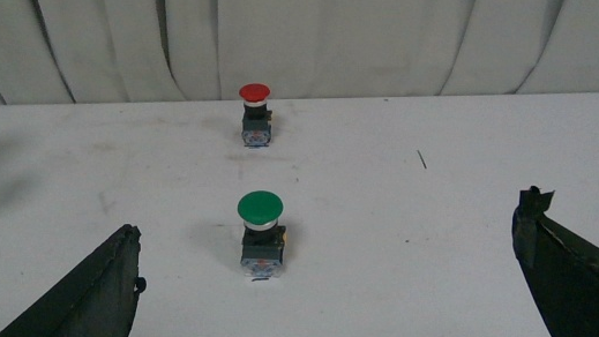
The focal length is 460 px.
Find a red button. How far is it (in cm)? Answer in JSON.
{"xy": [254, 91], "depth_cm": 57.3}
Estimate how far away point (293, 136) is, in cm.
61.9
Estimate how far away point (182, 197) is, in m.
0.52
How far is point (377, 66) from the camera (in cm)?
67.1
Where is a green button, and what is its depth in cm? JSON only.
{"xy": [260, 207], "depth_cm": 38.4}
